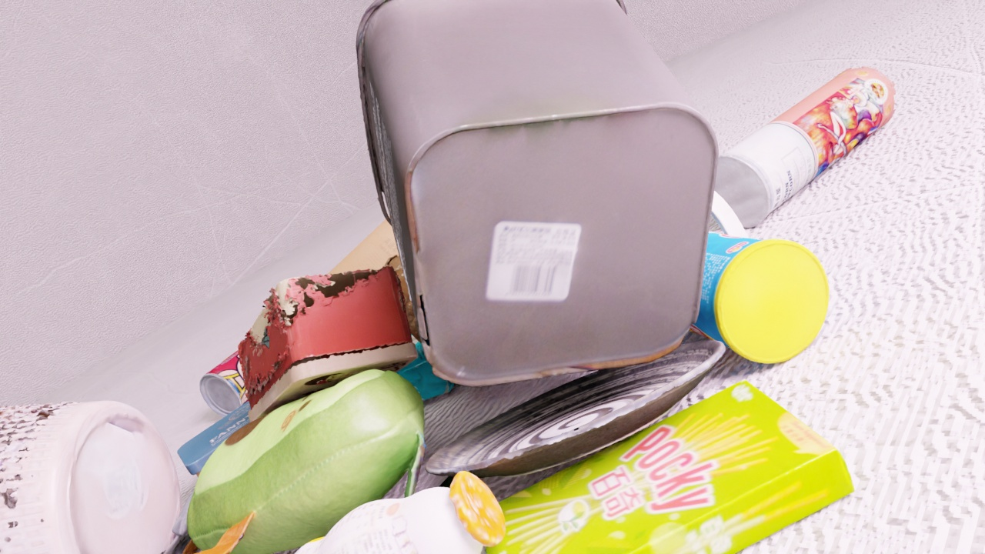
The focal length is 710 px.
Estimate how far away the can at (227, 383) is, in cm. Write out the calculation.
Opposite edges: (234, 352), (248, 412)
Real span parallel to the image plane ≈ 7.6 cm
Span in the image = √((248 − 234)² + (412 − 352)²) = 62 px
Depth = focal length × real span / span in the image = 710 × 7.6 / 62 = 87.0 cm
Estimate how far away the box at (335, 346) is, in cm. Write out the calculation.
Opposite edges: (239, 361), (404, 301)
Real span parallel to the image plane ≈ 12.6 cm
Span in the image = √((404 − 239)² + (361 − 301)²) = 176 px
Depth = focal length × real span / span in the image = 710 × 12.6 / 176 = 50.8 cm
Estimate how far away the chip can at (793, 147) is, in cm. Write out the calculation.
Opposite edges: (725, 200), (884, 75)
Real span parallel to the image plane ≈ 19.1 cm
Span in the image = √((884 − 725)² + (200 − 75)²) = 202 px
Depth = focal length × real span / span in the image = 710 × 19.1 / 202 = 67.1 cm
